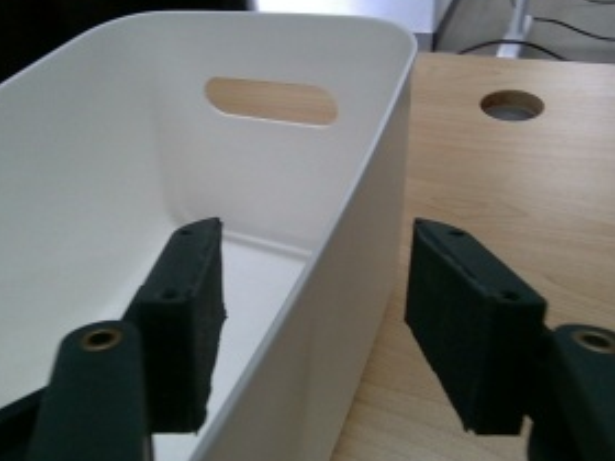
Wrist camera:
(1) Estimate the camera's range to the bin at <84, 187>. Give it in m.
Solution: 0.268 m.
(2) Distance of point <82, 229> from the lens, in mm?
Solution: 273 mm.
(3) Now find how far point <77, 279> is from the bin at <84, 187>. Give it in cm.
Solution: 5.6 cm.
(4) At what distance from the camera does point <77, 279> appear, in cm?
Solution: 27.6 cm.
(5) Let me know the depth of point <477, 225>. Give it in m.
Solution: 0.321 m.
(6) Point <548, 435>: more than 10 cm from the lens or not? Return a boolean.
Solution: False
